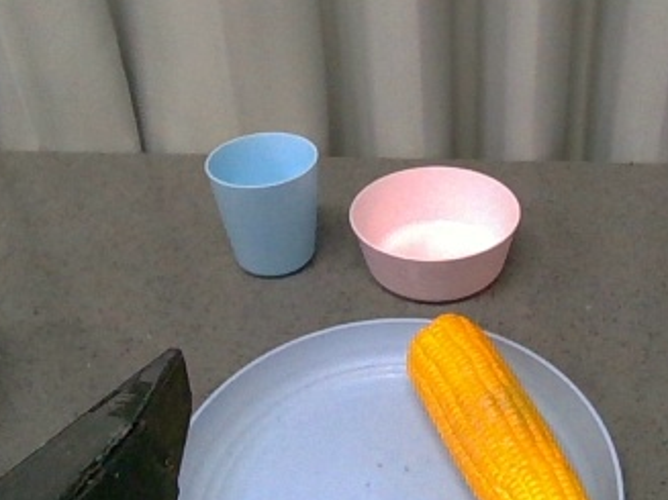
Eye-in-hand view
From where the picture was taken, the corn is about 38 cm away.
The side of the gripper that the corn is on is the right.
